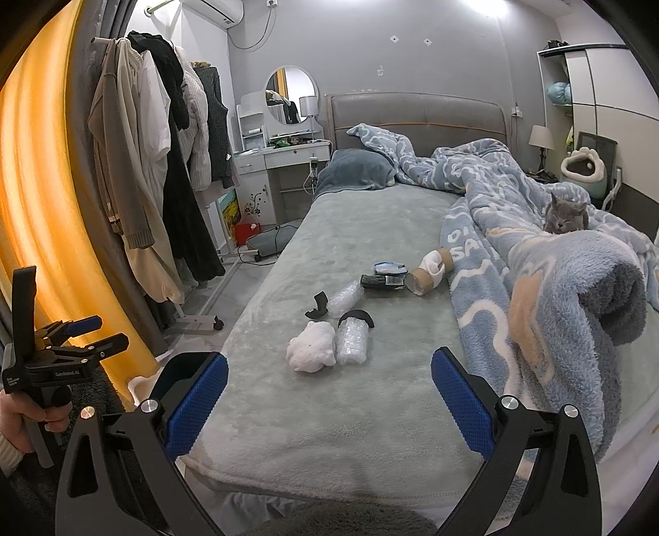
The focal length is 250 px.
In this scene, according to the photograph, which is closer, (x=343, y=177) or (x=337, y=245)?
(x=337, y=245)

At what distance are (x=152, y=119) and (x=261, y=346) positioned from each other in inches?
30.10

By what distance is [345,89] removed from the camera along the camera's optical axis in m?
1.626

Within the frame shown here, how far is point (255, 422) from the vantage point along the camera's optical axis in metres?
0.233

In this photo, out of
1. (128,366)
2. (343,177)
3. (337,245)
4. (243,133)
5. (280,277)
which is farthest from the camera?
(243,133)

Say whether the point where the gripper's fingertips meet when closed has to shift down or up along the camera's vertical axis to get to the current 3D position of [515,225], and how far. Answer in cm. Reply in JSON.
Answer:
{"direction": "up", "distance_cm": 13.4}

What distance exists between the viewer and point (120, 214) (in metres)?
0.516

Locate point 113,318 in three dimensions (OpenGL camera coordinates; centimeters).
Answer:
(-77.4, -14.5, -65.0)

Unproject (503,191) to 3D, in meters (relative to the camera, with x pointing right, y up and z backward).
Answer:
(0.541, 0.267, -0.617)

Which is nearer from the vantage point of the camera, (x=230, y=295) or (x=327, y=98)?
(x=230, y=295)

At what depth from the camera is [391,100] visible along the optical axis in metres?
1.540

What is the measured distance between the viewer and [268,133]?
1.820 m

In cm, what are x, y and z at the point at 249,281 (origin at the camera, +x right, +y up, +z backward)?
(-45.4, -2.0, -140.2)

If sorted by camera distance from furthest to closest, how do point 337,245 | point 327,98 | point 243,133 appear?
point 243,133, point 327,98, point 337,245

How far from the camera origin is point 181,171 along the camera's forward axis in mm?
703

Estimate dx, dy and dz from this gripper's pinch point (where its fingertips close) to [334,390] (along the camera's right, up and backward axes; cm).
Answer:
(0.5, -8.9, -13.5)

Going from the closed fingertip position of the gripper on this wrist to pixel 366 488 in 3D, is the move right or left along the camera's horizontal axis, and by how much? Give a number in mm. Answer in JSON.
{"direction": "right", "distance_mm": 32}

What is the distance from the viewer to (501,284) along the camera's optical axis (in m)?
0.303

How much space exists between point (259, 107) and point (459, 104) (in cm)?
163.9

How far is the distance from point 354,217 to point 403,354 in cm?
55.8

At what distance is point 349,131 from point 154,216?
4.422 ft

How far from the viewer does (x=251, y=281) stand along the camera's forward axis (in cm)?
139.9

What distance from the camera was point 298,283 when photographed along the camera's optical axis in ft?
1.568

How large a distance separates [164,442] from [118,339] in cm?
20.6

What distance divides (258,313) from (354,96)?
1.901 meters

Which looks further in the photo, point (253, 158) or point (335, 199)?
point (253, 158)

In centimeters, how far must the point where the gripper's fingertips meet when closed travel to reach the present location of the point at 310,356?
15.3
